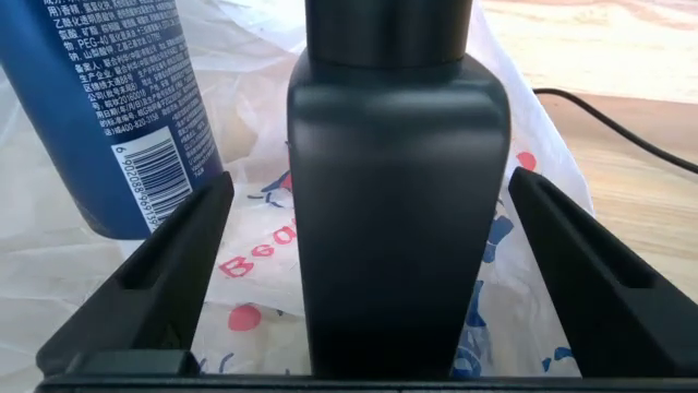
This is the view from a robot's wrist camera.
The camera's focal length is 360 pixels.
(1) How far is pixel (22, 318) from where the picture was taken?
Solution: about 0.137 metres
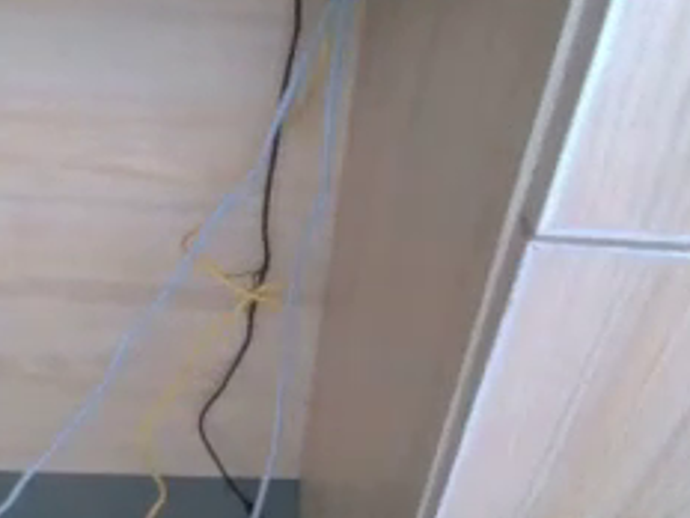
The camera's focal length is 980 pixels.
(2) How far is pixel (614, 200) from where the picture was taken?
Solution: about 0.338 metres
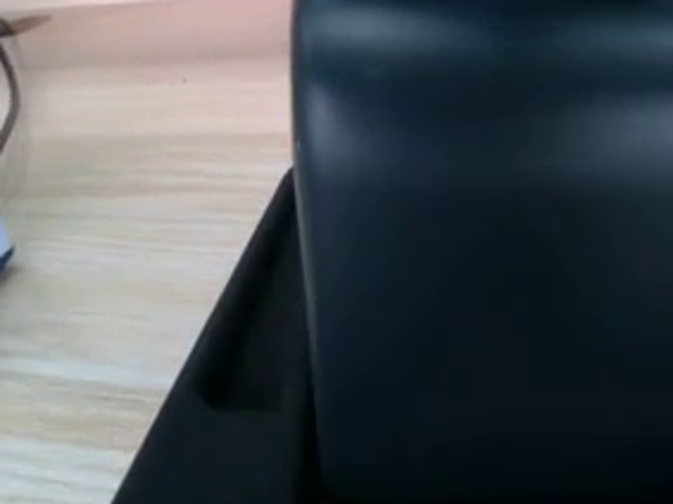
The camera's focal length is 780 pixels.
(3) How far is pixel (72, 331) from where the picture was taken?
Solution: about 0.271 metres
